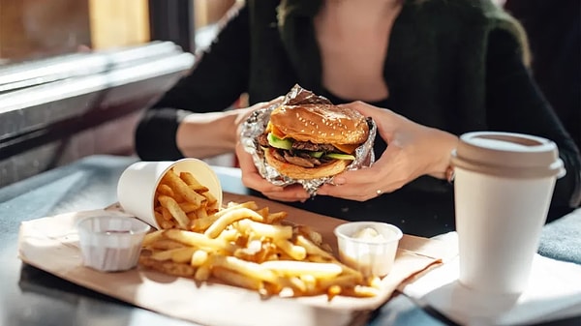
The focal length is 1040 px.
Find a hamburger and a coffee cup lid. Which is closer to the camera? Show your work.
Hamburger: pixel (312, 139), depth ~ 104.3 cm
Coffee cup lid: pixel (507, 155), depth ~ 83.7 cm
Compare the depths: 83.7 < 104.3
Answer: coffee cup lid
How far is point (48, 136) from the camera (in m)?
1.344
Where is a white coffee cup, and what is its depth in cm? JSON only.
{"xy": [502, 205], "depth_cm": 85.4}
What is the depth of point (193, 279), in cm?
90.1
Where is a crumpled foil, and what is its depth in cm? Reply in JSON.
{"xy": [261, 124], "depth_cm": 112.2}
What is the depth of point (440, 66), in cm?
130.2
